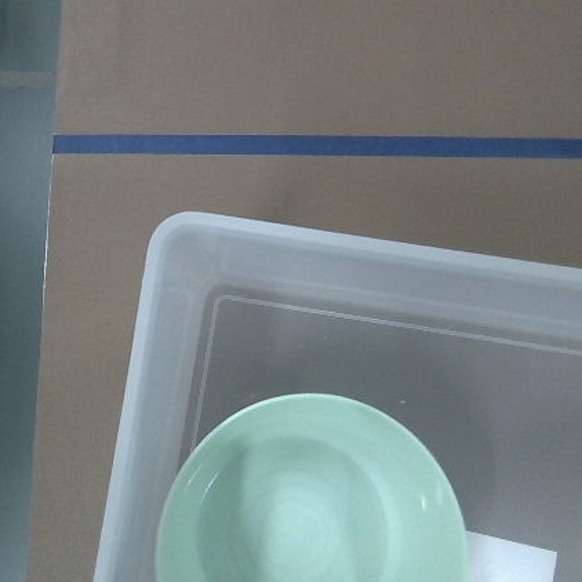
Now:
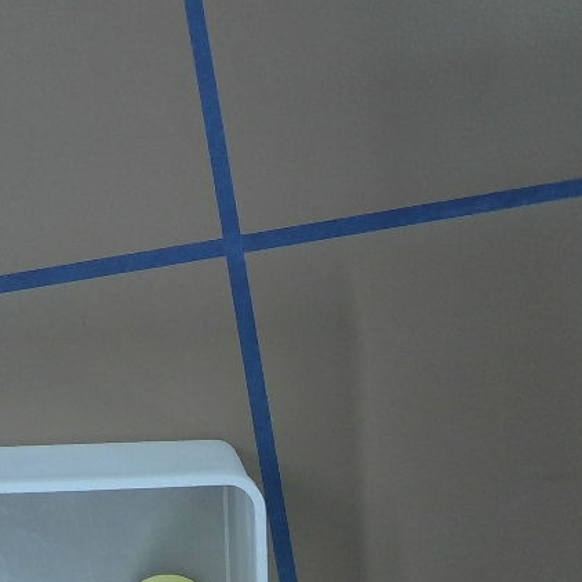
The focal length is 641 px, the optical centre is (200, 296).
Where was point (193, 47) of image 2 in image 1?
out of view
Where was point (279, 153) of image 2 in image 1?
out of view
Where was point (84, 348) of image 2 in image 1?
out of view
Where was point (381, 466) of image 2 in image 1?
out of view
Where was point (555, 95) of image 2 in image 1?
out of view
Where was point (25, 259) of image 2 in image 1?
out of view
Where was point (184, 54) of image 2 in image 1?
out of view
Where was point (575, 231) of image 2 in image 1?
out of view
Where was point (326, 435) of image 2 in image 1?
out of view
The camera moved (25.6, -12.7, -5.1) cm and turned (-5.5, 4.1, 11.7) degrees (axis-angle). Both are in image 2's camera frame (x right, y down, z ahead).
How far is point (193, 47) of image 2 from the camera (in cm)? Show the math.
In image 1: out of view, so can't triangulate
Estimated depth ≈ 35.0 cm
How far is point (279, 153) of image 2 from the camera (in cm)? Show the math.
In image 1: out of view, so can't triangulate
Estimated depth ≈ 34.9 cm
